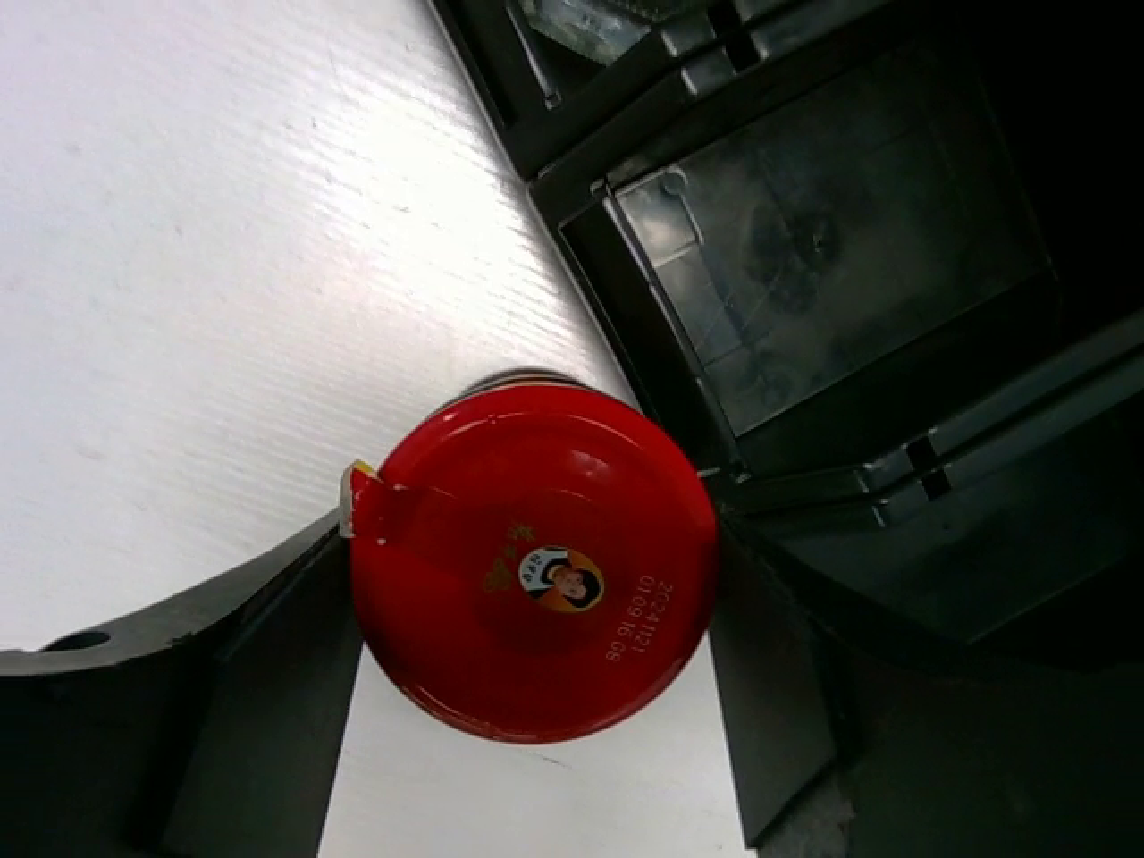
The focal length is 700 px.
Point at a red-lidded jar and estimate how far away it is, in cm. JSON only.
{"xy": [533, 546], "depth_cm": 11.6}
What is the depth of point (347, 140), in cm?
23.4
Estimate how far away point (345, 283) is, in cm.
24.0
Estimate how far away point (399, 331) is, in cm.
24.4
